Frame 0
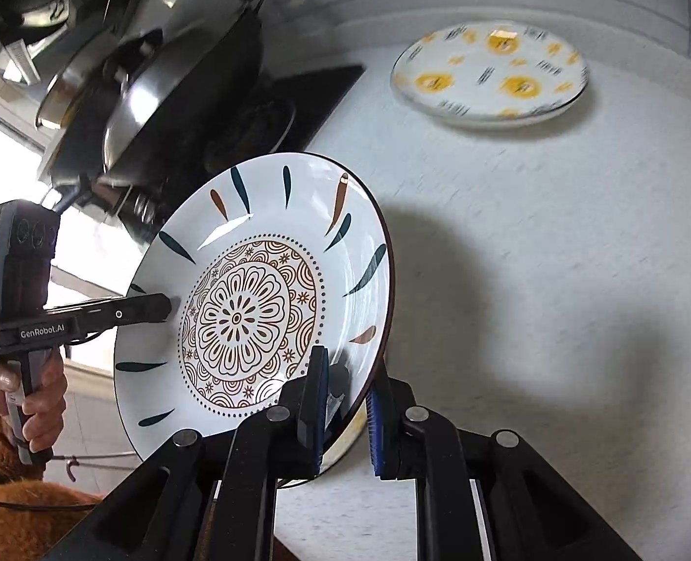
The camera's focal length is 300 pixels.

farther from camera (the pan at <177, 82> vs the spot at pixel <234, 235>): pan at <177, 82>
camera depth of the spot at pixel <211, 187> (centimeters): 19
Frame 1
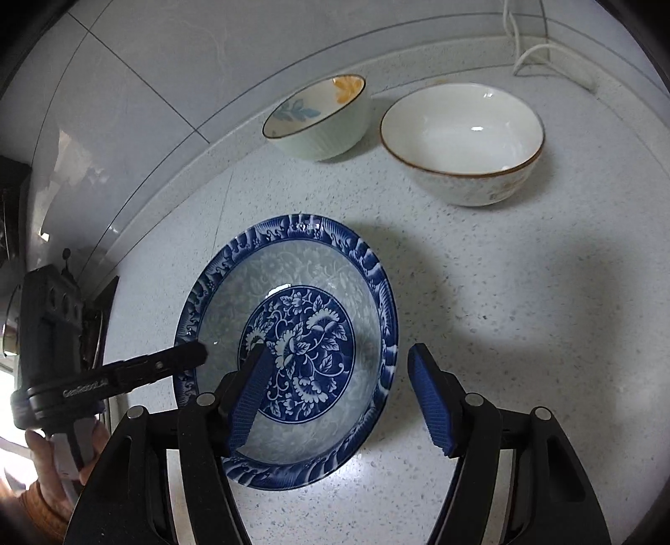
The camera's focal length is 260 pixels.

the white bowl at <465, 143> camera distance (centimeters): 18
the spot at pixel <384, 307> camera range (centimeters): 11
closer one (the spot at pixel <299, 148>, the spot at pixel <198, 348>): spot at pixel <198, 348>
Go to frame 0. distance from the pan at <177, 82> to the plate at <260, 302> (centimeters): 26
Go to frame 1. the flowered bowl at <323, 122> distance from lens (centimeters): 18
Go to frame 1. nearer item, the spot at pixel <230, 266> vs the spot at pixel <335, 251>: spot at pixel <335, 251>
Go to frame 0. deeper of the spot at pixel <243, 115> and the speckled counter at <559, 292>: spot at pixel <243, 115>
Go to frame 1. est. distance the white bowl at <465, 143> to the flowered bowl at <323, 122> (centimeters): 12
